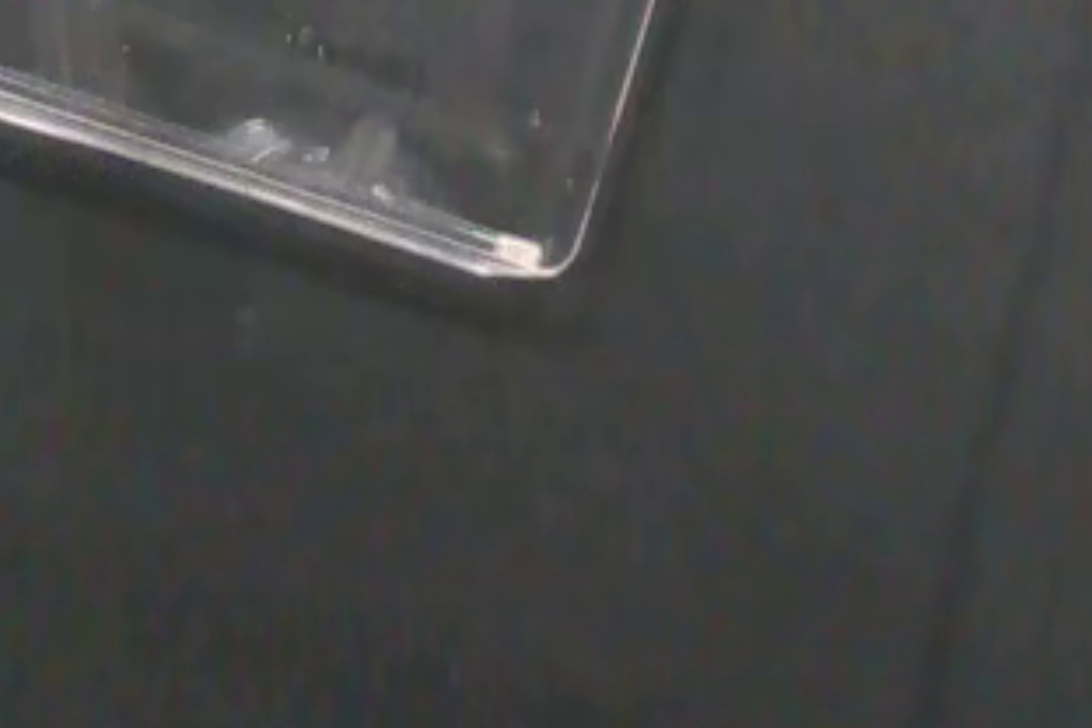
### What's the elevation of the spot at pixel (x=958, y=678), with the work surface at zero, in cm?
Its height is 0.0 cm.

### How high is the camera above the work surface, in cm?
It's 32.0 cm up.

